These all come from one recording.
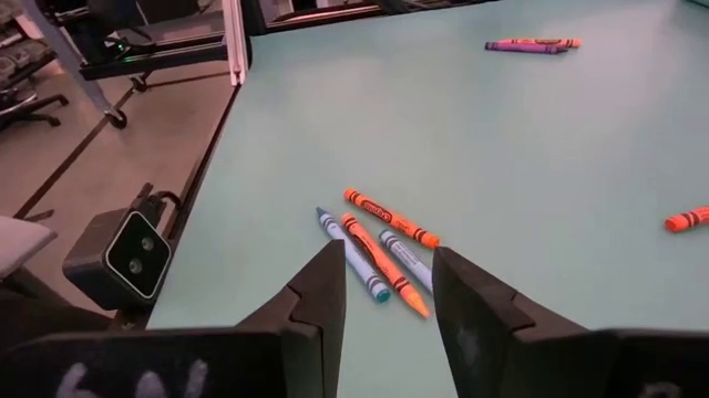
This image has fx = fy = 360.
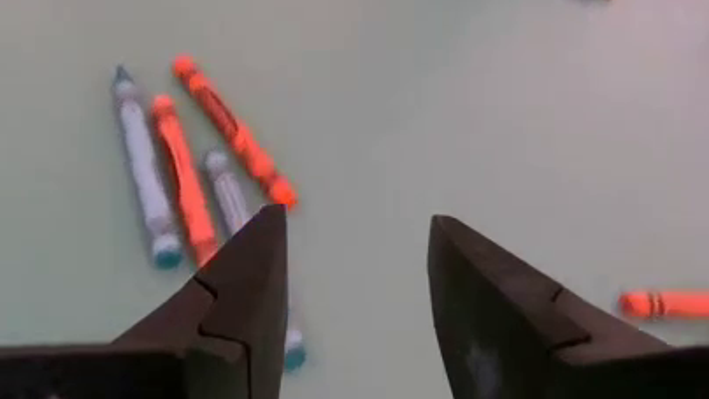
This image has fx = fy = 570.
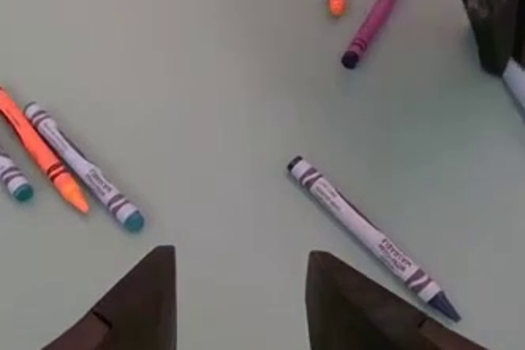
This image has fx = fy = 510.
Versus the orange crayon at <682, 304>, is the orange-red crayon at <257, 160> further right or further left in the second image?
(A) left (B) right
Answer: A
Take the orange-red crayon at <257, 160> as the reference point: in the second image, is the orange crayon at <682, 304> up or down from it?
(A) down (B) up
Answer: A
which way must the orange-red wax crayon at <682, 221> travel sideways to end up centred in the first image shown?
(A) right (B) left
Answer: B
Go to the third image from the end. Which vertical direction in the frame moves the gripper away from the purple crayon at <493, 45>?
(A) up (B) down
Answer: B
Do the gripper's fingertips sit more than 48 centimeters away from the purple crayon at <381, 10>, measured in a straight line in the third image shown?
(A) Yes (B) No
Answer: B
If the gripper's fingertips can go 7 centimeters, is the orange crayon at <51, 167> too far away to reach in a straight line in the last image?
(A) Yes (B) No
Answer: A
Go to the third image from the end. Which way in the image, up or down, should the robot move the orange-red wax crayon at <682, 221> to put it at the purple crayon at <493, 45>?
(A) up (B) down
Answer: A
